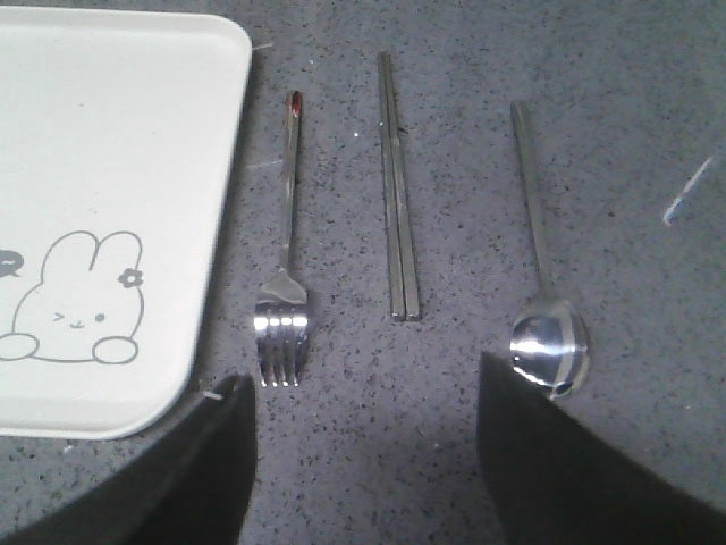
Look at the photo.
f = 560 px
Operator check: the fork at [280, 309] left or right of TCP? Should be left.
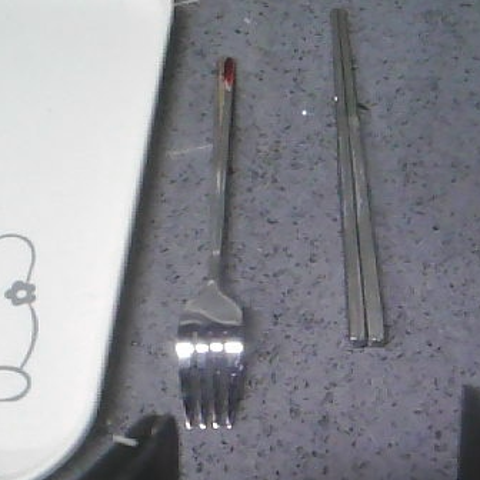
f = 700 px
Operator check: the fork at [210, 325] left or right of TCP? Should be left.
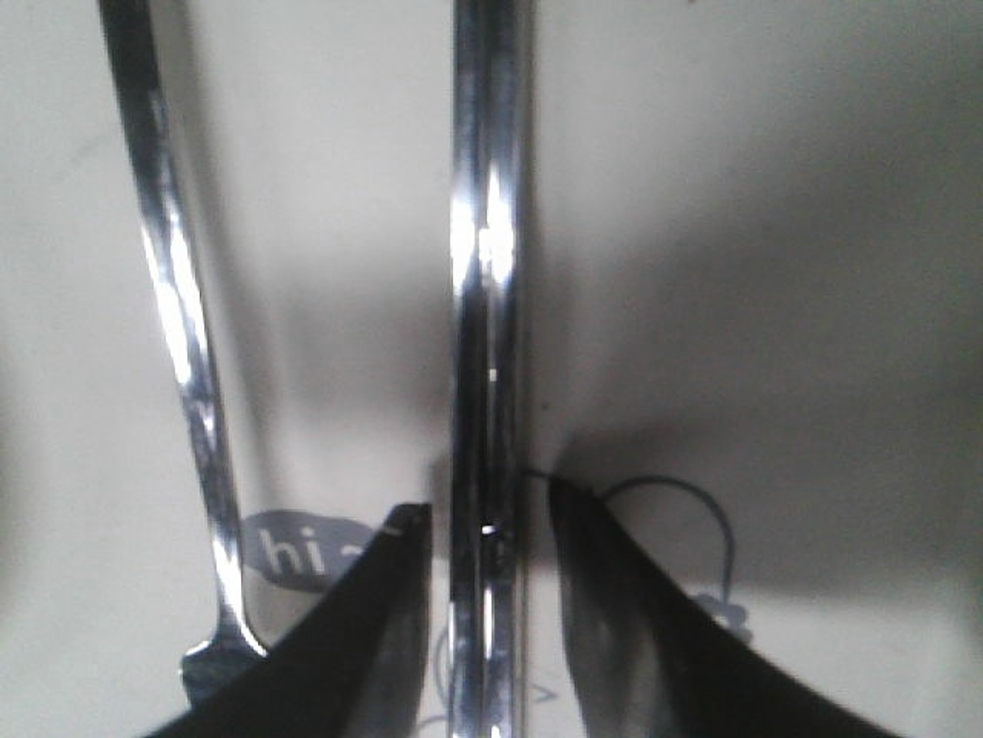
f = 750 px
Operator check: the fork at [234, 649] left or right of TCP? Should be left.
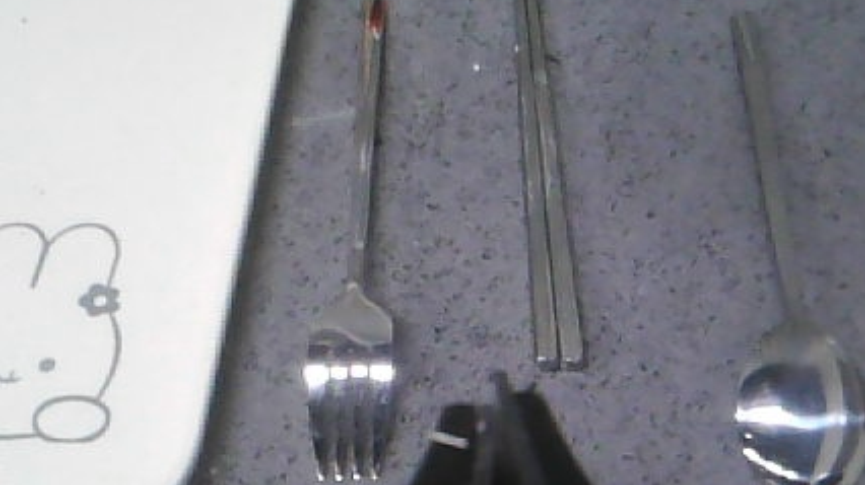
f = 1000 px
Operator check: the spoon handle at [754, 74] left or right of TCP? Should be right.
